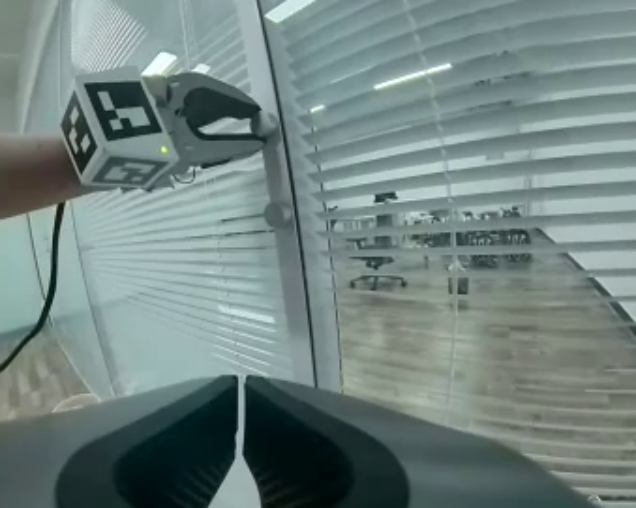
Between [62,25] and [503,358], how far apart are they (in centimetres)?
162.8

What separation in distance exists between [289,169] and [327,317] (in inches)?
6.67

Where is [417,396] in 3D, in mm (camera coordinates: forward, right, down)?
(287, 110, 149)

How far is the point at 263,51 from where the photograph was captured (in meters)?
0.282

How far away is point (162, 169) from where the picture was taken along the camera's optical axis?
0.203 meters

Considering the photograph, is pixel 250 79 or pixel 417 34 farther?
pixel 250 79

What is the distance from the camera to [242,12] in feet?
0.923

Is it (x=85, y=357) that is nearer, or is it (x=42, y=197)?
(x=42, y=197)

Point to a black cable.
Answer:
(44, 315)

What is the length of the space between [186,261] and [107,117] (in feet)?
1.028

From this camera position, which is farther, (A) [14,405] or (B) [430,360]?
(A) [14,405]

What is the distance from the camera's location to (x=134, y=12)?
39.5 centimetres

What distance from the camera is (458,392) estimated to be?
0.267m

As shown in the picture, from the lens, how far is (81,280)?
32.96 inches

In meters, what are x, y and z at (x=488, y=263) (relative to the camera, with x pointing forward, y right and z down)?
(0.241, 0.149, 0.008)

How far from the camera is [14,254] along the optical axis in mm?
1909

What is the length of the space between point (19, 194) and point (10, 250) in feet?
11.068

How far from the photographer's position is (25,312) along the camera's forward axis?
1930mm
